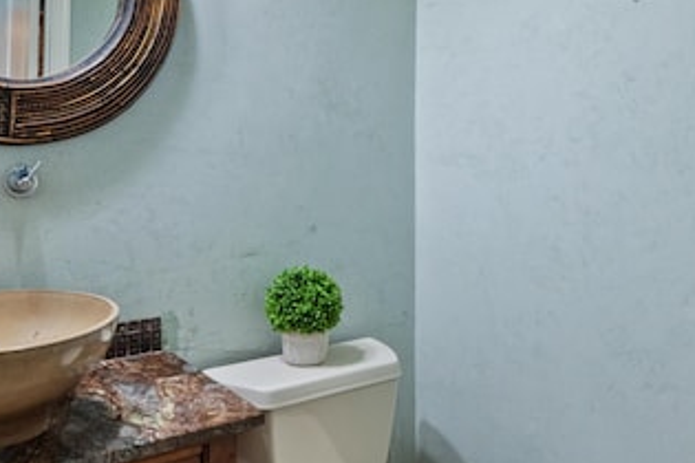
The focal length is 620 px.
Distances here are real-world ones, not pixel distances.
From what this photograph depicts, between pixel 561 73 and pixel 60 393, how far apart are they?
125 centimetres

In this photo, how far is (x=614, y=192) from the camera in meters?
1.40

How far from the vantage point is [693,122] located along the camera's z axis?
1.26 meters

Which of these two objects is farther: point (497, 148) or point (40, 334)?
point (497, 148)

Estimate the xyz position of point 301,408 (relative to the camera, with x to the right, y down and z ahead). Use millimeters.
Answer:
(-105, 385, 1372)

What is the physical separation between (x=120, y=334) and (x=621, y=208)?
3.75 ft

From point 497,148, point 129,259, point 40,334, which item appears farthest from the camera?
point 497,148

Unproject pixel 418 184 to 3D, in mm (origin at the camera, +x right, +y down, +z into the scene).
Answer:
(209, -147, 1869)

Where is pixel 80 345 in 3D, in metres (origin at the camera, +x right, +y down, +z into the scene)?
(-0.39, 0.16, 0.90)

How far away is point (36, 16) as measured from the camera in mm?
1244

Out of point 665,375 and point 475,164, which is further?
point 475,164

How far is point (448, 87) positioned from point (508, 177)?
33 centimetres

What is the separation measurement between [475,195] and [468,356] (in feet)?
1.46

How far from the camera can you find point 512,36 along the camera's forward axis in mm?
1574

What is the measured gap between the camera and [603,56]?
54.7 inches

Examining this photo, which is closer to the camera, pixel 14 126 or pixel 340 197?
pixel 14 126

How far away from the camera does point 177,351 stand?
4.85 ft

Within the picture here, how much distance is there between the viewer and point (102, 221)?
1342 millimetres

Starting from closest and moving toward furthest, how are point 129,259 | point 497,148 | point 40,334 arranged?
point 40,334, point 129,259, point 497,148

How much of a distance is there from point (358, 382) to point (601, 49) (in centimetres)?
93

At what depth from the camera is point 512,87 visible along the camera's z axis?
5.20ft

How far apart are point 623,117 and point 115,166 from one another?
1122 mm

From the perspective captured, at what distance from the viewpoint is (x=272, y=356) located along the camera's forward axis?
1598mm
